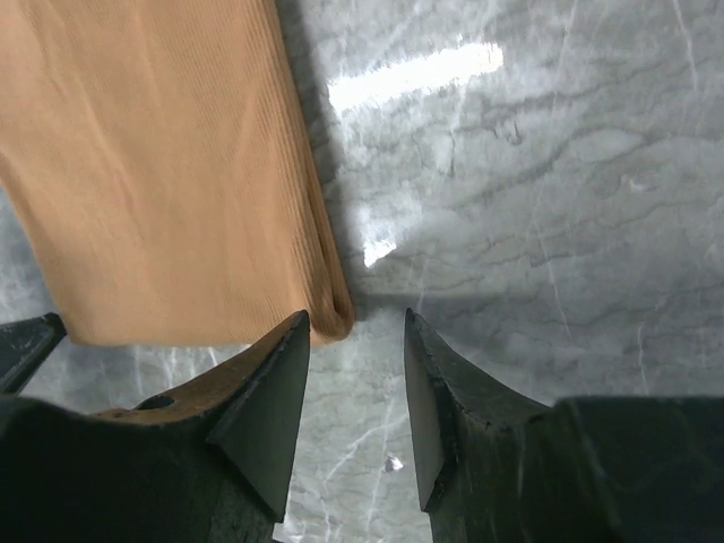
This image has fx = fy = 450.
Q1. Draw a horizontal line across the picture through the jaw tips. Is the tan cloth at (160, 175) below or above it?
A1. above

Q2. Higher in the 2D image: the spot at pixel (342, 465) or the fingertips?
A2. the fingertips

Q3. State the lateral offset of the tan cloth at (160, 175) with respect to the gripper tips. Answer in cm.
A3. left: 8.6 centimeters

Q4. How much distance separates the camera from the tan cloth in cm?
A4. 19.0 centimeters

